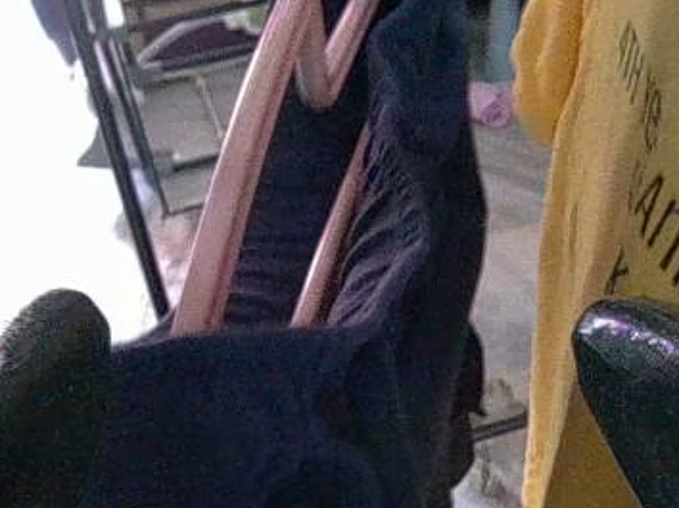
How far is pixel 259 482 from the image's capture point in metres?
0.14

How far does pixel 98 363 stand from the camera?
0.10m

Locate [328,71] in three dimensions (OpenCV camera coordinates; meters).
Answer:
(-0.003, -0.047, 0.208)

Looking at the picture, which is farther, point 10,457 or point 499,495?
point 499,495

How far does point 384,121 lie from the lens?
0.21 metres

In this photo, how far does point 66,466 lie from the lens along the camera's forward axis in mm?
83

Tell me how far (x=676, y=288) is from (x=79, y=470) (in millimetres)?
234

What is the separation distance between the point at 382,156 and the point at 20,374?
14.2cm

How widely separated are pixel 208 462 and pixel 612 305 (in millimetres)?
73

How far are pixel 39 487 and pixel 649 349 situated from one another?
0.07 m

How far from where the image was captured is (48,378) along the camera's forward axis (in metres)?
0.08

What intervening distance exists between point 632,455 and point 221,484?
0.07 metres

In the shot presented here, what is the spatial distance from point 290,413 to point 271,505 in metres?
0.02

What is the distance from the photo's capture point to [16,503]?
7.0 cm

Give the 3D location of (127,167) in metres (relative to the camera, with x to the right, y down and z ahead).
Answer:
(-0.197, -0.079, 0.724)

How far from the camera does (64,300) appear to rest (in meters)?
0.09

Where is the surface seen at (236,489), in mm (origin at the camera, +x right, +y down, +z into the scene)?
(-19, 42, 139)

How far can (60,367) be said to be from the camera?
0.266 ft

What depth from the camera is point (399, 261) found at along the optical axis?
178mm
